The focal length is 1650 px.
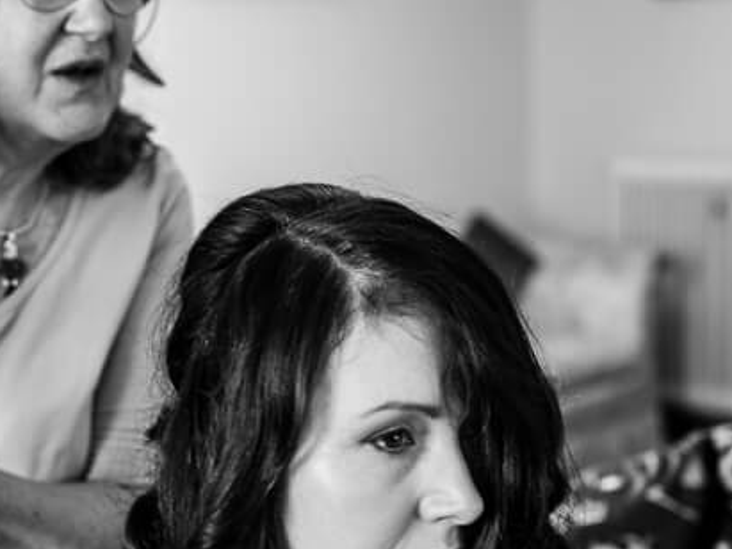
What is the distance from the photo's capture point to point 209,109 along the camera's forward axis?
527cm

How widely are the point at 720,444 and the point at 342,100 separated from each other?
381cm

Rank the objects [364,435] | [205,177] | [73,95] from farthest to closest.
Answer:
[205,177], [73,95], [364,435]

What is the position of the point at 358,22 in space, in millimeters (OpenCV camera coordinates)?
(-27, -851, 5662)

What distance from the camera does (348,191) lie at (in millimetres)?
1146

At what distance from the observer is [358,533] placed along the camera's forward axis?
1029 mm

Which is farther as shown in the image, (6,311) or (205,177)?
(205,177)

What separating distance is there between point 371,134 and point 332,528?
4.74 m

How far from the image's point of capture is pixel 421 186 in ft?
19.4

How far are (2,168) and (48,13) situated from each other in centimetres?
15

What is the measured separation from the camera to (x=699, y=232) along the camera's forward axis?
568 centimetres

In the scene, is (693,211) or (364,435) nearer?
(364,435)

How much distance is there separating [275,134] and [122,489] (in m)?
4.15

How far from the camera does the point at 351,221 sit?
1095mm

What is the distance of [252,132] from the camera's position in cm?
538

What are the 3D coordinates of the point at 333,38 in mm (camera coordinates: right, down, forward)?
(-110, -789, 5596)

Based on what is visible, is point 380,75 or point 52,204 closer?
point 52,204

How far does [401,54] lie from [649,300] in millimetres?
1291

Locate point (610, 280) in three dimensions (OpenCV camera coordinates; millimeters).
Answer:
(768, 22, 5251)

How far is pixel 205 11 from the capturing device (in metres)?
5.24

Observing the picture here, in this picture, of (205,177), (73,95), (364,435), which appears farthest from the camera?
(205,177)

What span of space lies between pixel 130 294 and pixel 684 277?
458cm

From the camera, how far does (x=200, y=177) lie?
17.3 feet
